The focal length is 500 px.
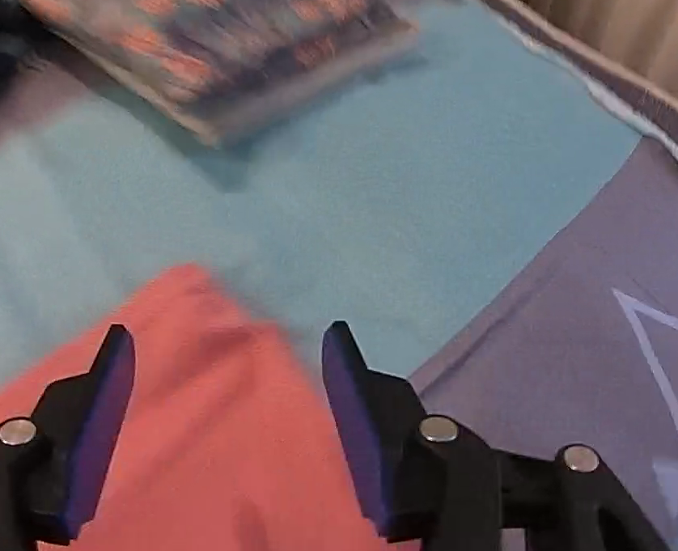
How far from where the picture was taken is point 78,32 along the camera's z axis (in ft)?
0.796

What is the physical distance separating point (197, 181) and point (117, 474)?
0.521 ft

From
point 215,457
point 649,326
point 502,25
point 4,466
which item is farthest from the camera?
point 502,25

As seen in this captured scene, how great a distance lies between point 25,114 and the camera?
0.271 metres

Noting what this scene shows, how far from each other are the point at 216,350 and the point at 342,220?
0.326 ft

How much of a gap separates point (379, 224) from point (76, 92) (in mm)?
219

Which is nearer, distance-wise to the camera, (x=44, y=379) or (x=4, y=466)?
(x=4, y=466)

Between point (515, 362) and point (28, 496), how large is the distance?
0.219m

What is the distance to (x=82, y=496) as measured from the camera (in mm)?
65

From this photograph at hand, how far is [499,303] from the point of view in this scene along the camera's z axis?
25.0cm

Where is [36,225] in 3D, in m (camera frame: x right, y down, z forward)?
(-0.160, -0.024, 0.230)

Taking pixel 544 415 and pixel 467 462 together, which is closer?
pixel 467 462

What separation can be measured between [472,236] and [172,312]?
16.5 cm

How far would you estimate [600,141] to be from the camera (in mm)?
417

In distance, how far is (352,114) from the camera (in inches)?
12.41

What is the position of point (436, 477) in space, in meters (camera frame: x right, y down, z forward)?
(0.017, 0.033, 0.076)

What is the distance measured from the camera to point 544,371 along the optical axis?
23.3 centimetres

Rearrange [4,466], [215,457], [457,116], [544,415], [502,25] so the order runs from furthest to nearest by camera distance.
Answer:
[502,25] → [457,116] → [544,415] → [215,457] → [4,466]

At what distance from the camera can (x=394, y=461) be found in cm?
7.8

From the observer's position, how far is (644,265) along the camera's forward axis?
1.026 ft

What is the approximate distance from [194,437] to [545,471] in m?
0.147

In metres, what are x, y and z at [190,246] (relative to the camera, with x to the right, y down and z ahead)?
(-0.073, -0.014, 0.239)
